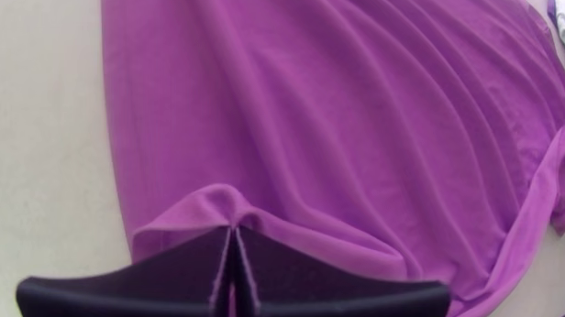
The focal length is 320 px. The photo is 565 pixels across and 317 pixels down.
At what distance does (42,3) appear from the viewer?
0.159 meters

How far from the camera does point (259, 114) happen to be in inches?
7.14

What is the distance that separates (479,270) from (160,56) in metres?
0.281

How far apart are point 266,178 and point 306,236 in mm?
41

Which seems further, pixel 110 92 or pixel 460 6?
pixel 460 6

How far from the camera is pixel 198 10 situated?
0.188 meters

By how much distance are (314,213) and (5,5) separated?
270 millimetres

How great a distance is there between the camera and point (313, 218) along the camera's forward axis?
179 millimetres

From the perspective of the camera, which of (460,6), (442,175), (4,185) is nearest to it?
(4,185)

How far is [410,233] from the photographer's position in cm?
20.2

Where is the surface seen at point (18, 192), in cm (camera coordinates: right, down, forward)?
(-15.3, 2.2, 13.8)

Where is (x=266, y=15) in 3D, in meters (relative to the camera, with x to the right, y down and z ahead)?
(-0.009, -0.099, 0.204)

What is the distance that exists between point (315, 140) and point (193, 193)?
7.8 cm

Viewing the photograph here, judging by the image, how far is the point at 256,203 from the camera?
0.176 metres

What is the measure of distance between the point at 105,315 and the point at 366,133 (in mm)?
193

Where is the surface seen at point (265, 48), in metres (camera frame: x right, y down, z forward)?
(-0.010, -0.072, 0.197)

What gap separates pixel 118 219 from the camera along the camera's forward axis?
15.5 cm

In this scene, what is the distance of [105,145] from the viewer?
0.160 m

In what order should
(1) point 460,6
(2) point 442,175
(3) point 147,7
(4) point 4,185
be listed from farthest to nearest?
(1) point 460,6, (2) point 442,175, (3) point 147,7, (4) point 4,185

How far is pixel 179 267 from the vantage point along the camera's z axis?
0.061 meters

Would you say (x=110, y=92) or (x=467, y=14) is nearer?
(x=110, y=92)

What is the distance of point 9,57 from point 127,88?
0.097 meters

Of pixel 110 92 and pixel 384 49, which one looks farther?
pixel 384 49
